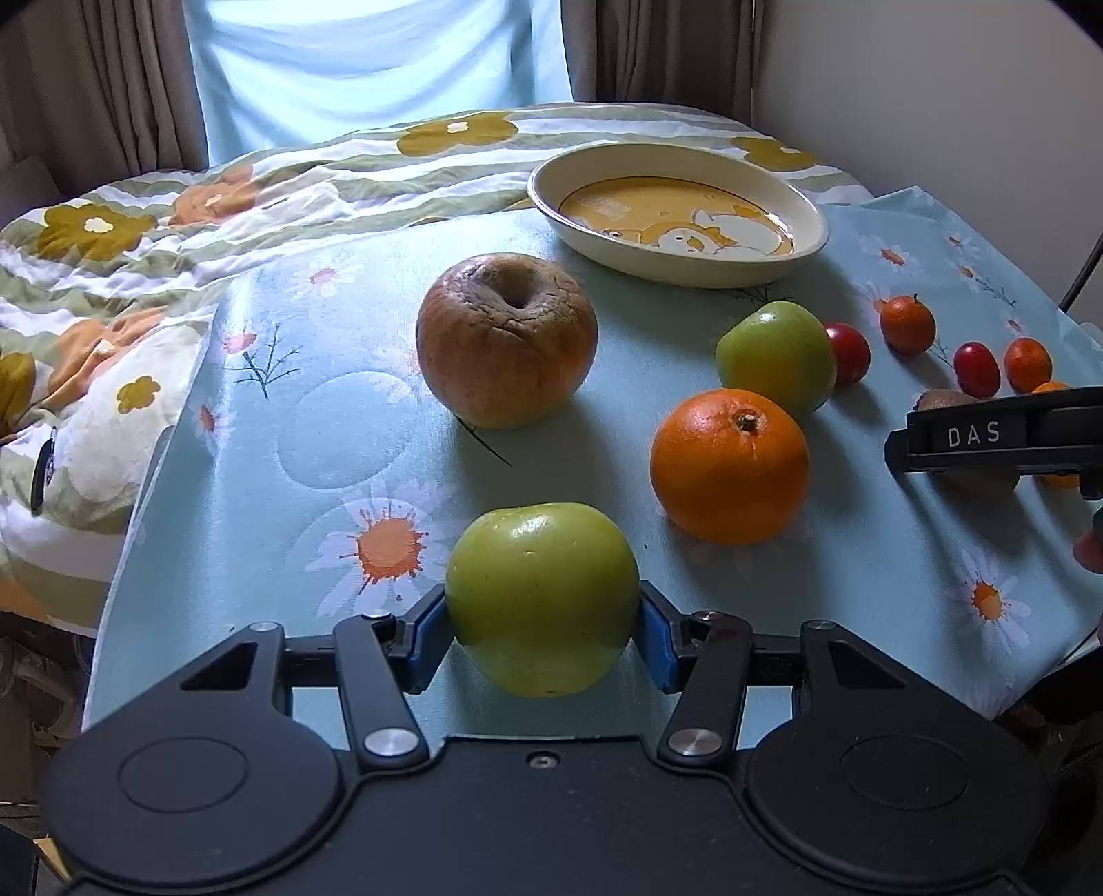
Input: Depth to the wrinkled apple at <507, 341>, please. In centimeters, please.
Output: Estimated at 17.3 cm.
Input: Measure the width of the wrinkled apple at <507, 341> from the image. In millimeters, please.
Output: It measures about 69 mm.
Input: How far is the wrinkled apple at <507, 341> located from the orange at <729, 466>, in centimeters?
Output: It comes to 8.5 cm.
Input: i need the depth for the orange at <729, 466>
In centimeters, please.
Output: It's about 15.7 cm away.
